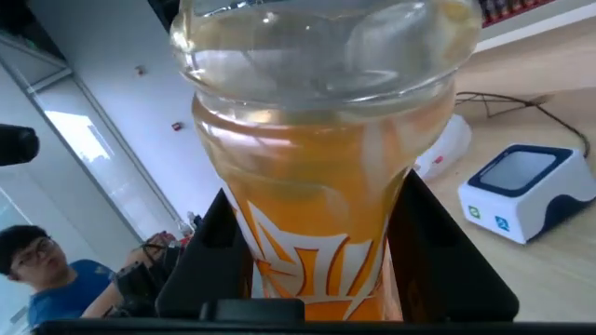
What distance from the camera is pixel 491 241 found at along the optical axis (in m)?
0.39

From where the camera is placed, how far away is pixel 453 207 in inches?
19.11

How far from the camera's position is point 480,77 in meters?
0.81

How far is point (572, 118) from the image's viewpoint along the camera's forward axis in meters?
0.56

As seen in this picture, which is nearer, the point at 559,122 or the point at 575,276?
the point at 575,276

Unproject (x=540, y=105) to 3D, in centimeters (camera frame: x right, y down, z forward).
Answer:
(53.5, -13.2, 66.4)

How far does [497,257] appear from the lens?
0.36 m

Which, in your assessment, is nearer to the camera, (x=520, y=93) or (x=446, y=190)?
(x=446, y=190)

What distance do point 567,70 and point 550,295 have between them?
0.55 meters

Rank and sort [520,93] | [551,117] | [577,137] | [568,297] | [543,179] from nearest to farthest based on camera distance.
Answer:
[568,297], [543,179], [577,137], [551,117], [520,93]

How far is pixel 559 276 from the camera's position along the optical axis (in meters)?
0.30

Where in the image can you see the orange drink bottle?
(320, 177)

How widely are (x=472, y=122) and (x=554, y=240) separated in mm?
492

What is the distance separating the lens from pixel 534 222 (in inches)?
13.78

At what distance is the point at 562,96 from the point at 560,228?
0.45 m

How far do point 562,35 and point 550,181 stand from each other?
16.89 inches

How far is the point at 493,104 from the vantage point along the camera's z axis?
0.80m

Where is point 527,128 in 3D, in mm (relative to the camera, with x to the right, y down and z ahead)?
(459, -74, 602)
